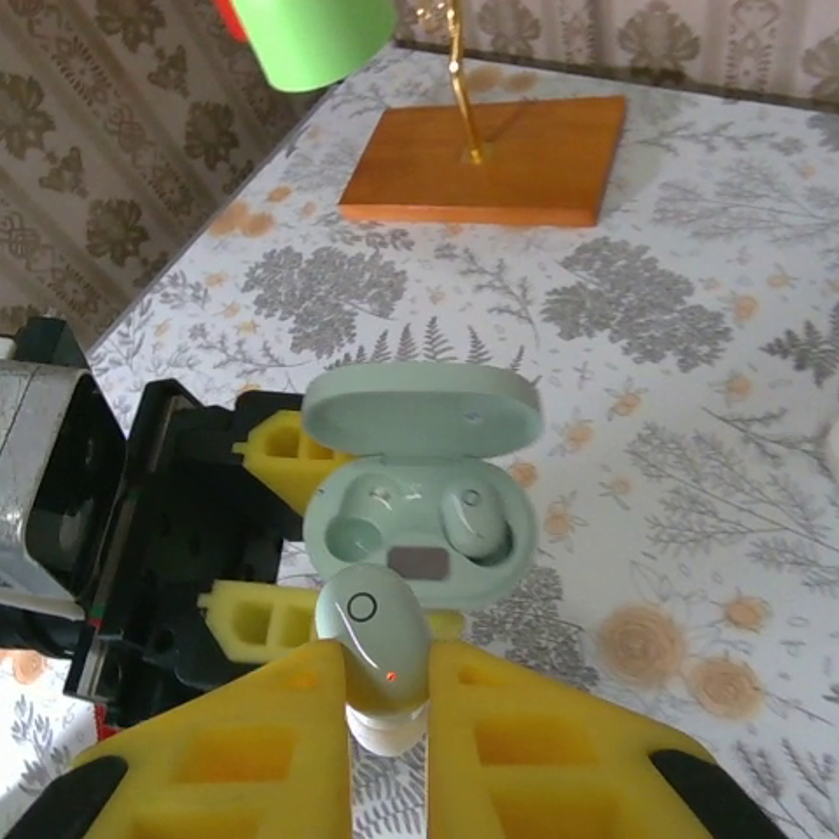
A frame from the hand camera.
Estimate the earbud located at 474,525's real width, not how big it looks in the image. I need it in m. The earbud located at 474,525: about 0.016 m.
closest to cam between the green cup and the earbud located at 474,525? Going with the earbud.
Any idea how far the green cup located at 308,42 is from the case located at 420,423? I need it in m. I get 0.285 m.
